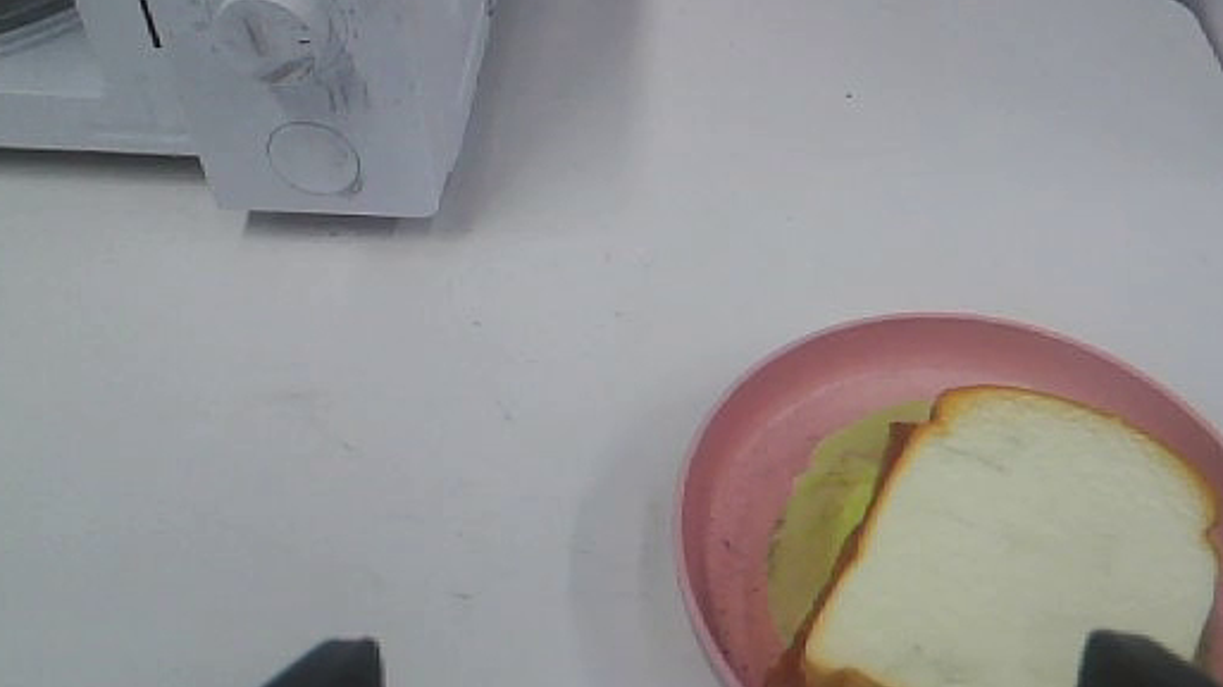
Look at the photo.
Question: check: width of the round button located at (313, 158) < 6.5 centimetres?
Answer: yes

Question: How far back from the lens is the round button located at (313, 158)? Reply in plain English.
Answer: Approximately 49 centimetres.

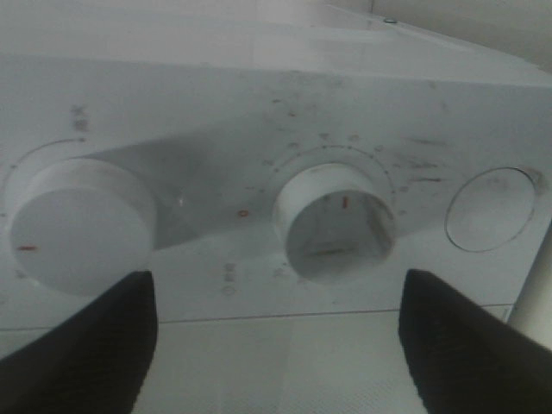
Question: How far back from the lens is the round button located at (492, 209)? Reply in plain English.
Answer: Approximately 16 centimetres.

